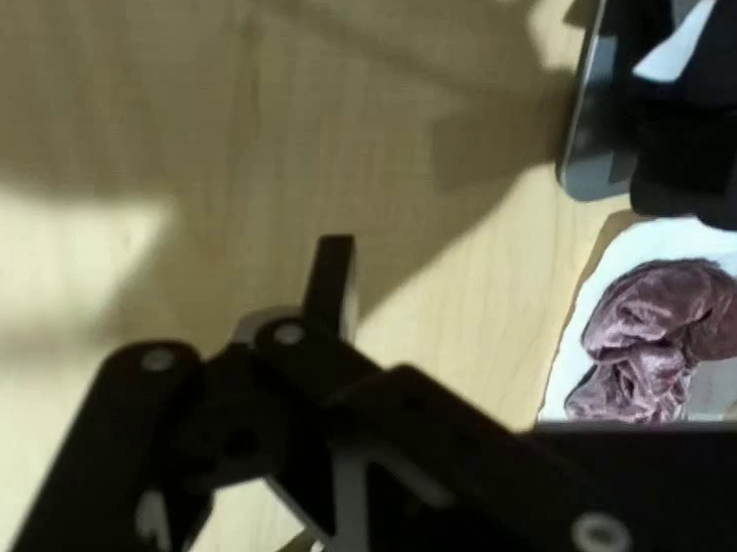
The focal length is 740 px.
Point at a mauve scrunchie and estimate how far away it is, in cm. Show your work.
Position in the image: (670, 321)
Endpoints: (573, 417), (727, 274)
Size in the image = sqrt((727 - 573)^2 + (417 - 274)^2) = 210 px
Physical size: about 9.7 cm
Distance from the camera = focal length * physical size / size in the image = 740 * 9.7 / 210 = 34.2 cm
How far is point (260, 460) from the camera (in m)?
0.116
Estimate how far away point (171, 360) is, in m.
0.106
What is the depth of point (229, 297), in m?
0.218
